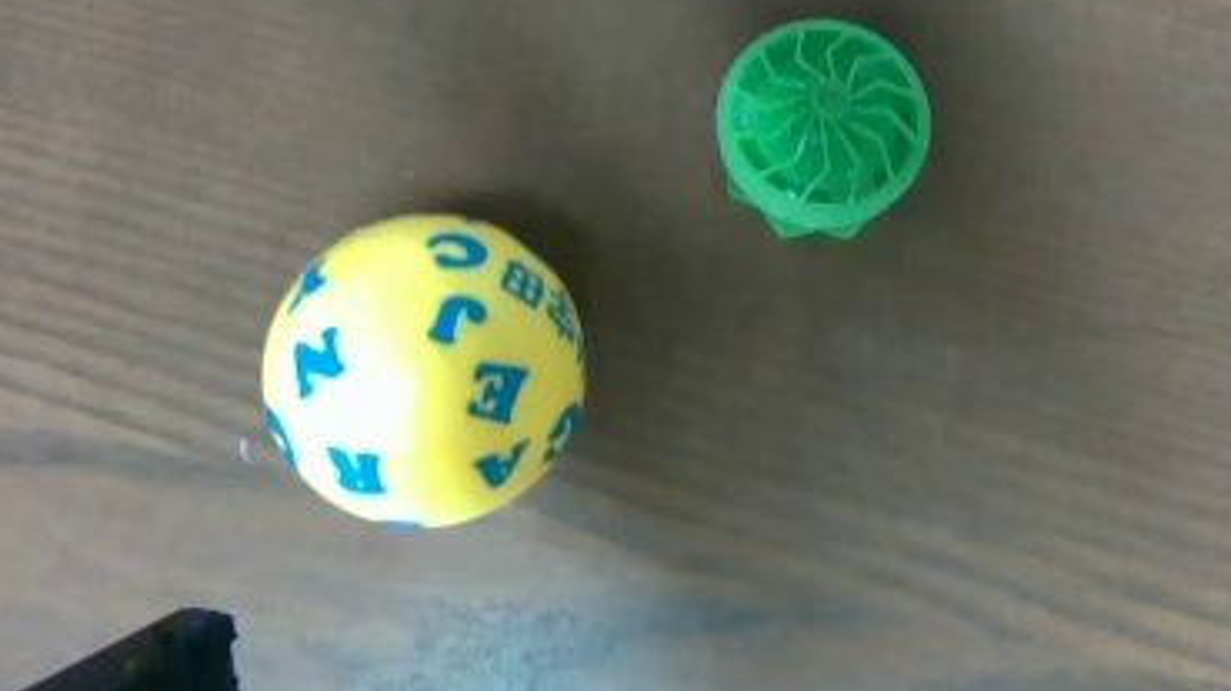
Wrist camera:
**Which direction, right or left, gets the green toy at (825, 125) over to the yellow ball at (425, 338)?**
left

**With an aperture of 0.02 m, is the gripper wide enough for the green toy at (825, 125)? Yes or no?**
no

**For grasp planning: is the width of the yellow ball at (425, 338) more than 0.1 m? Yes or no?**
no

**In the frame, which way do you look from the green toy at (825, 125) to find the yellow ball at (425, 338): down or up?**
down

